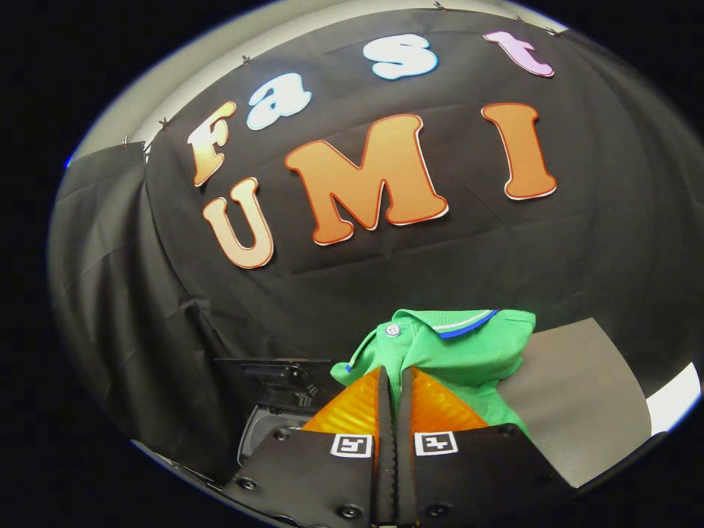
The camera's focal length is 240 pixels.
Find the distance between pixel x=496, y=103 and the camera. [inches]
Close to 14.7 inches.
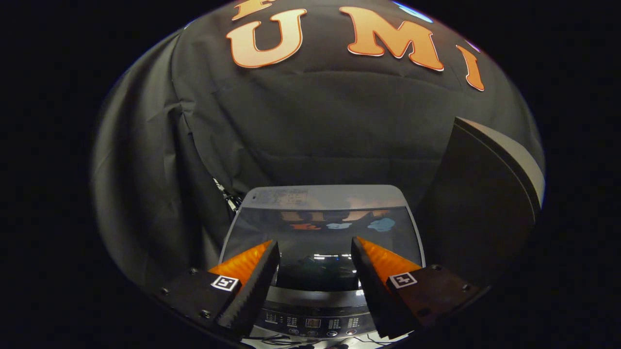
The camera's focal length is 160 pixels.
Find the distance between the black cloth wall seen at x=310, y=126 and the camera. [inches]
Close to 18.3 inches.
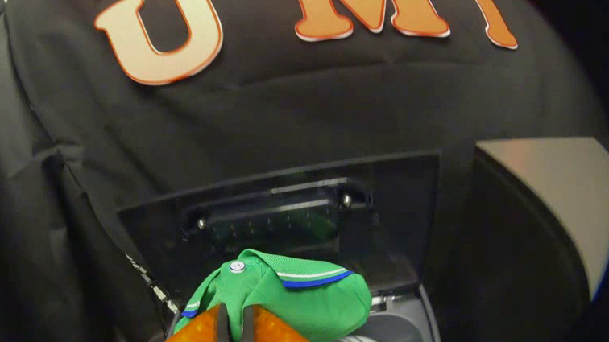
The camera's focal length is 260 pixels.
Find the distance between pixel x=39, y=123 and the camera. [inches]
Close to 16.7 inches.
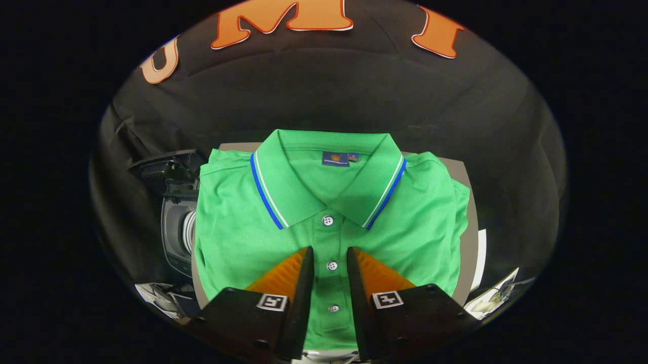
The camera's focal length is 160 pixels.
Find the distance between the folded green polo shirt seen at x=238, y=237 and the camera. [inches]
Close to 4.8 inches.
